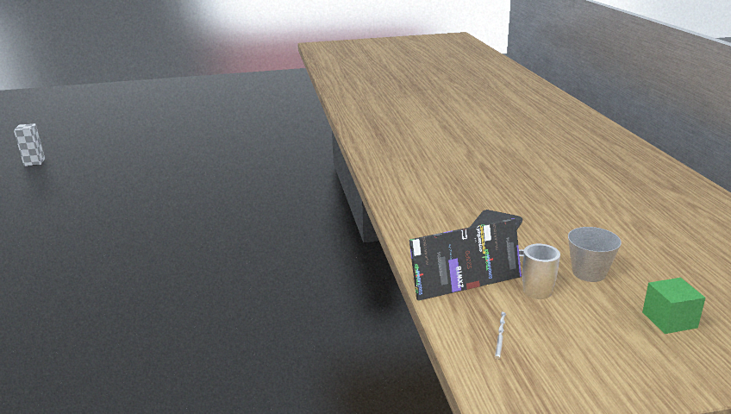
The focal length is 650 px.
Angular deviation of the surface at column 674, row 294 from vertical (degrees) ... 90
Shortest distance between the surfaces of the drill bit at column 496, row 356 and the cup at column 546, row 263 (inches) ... 2.3
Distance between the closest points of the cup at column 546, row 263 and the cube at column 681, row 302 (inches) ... 4.5
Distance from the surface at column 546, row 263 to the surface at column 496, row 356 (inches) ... 6.2
